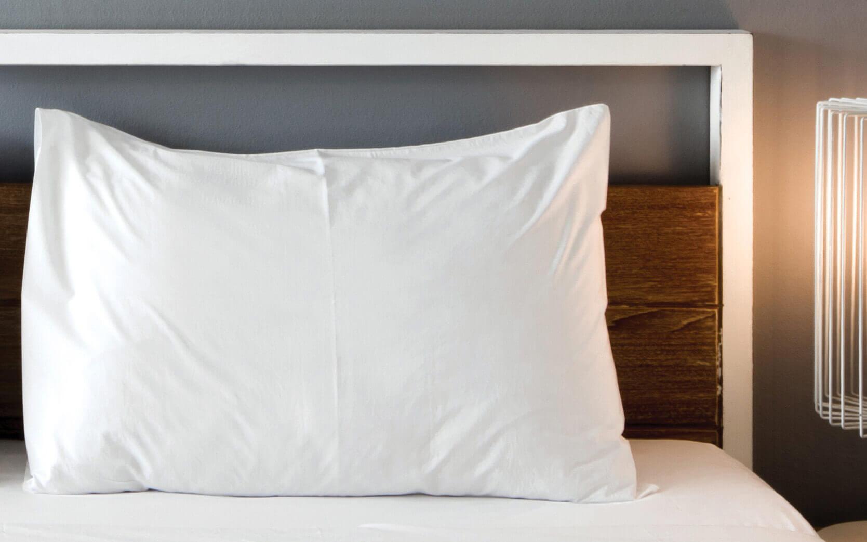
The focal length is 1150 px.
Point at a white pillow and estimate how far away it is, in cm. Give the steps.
Location: (321, 318)
Edges: (22, 313), (602, 322)
Span in pixels = √((602 - 22)² + (322 - 313)²) = 580 px
True span ≈ 64.0 cm
Depth = focal length · true span / span in pixels = 1150 · 64.0 / 580 = 126.9 cm
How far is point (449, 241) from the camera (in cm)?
128.1
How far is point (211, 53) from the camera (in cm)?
151.2
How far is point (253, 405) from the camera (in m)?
1.25
